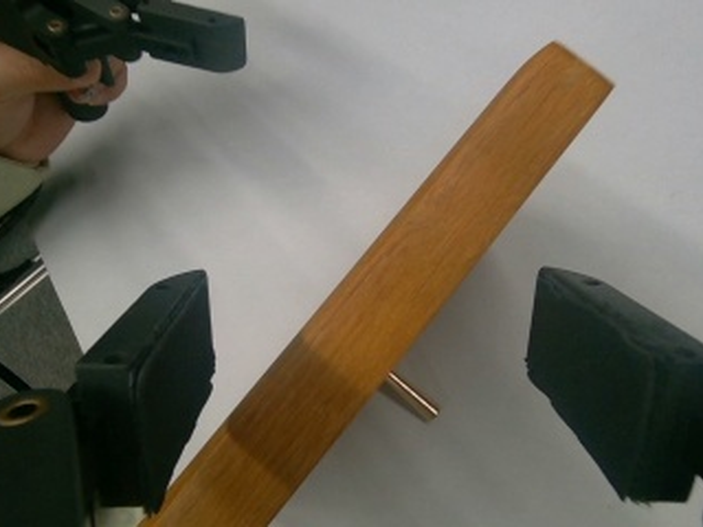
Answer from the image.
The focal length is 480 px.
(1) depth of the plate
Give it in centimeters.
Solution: The camera can't see the plate from here.
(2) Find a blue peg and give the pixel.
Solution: I can't see the blue peg here.
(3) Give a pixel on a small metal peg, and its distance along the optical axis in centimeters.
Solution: (409,398), 20.6 centimeters
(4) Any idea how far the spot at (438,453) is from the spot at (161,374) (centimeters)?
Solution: Around 15.2 centimeters.
